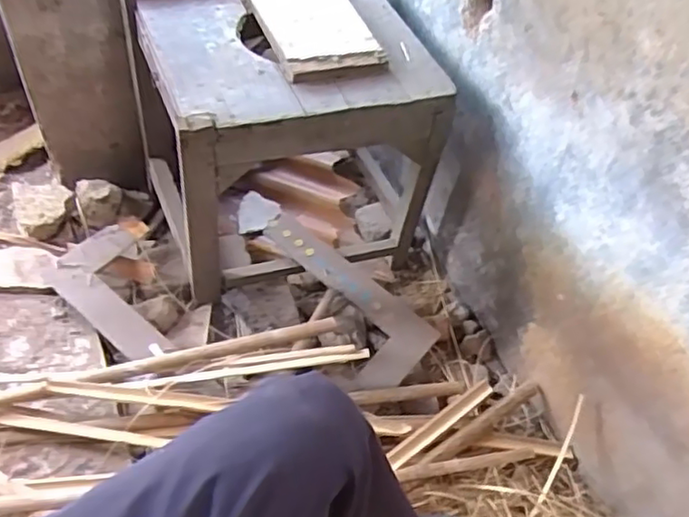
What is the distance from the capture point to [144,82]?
115.4 cm

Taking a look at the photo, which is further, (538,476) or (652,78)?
(538,476)

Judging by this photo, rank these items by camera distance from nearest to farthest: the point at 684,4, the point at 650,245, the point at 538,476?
1. the point at 684,4
2. the point at 650,245
3. the point at 538,476

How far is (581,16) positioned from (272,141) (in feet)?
1.419

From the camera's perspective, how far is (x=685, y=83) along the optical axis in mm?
691

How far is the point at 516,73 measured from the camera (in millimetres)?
936

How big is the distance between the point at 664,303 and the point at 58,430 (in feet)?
2.821

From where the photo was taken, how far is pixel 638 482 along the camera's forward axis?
0.932 meters

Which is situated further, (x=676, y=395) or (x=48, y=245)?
(x=48, y=245)

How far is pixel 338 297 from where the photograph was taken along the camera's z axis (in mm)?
1194

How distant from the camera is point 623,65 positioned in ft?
2.513

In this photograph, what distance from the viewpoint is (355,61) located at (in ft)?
3.265

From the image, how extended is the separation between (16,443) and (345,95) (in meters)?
0.700

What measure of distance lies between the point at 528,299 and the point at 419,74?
0.398 m

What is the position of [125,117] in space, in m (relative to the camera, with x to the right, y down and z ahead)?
(-0.404, -0.260, 1.235)

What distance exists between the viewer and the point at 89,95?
120.3cm

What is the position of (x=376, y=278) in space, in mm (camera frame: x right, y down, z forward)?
(65, 39, 1288)

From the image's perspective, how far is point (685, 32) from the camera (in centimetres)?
67.5

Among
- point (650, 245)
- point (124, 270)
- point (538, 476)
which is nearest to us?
point (650, 245)

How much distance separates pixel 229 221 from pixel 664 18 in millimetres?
891

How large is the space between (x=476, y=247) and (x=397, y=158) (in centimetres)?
31.3

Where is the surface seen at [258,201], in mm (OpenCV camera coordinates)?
(-175, -116, 1359)

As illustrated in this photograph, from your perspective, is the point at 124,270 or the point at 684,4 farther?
the point at 124,270
